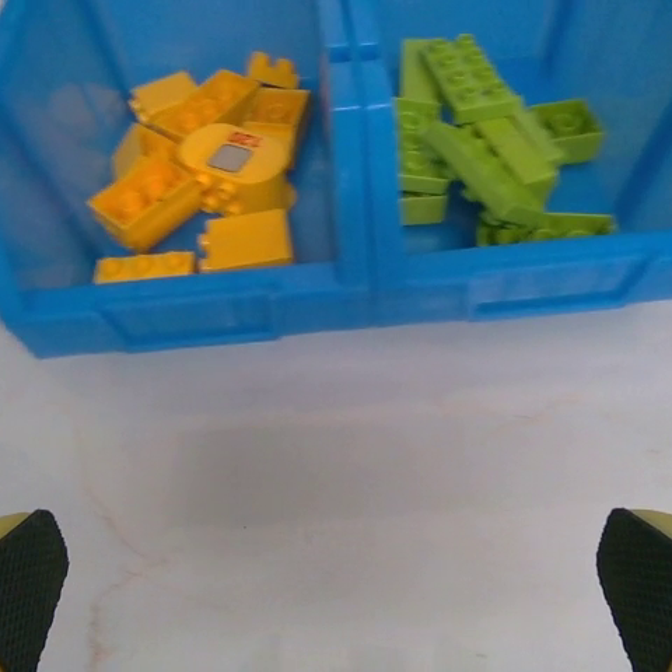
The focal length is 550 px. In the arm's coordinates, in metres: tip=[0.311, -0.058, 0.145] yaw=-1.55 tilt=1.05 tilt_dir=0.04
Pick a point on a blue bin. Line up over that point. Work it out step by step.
Blue bin: at (347, 301)
Spot straight below the gripper: (347, 632)
Offset right in the image ≈ 0.004 m
Offset up in the image ≈ 0.115 m
Image right, in the arm's axes = (cos(yaw), sin(yaw)) = (cos(-1.55), sin(-1.55)) = (0.021, -1.000)
Image up, in the arm's axes = (-sin(yaw), cos(yaw)) = (1.000, 0.021)
Move = offset right × image right + offset up × image up = 0.004 × (0.021, -1.000) + 0.115 × (1.000, 0.021) = (0.115, -0.002) m
Goal = tip + move = (0.311, -0.058) + (0.115, -0.002) = (0.426, -0.060) m
Length of the move = √(0.115² + (-0.002)²) = 0.115 m
Lined up to begin with (within 0.02 m)? 0.115 ≥ 0.02, so no
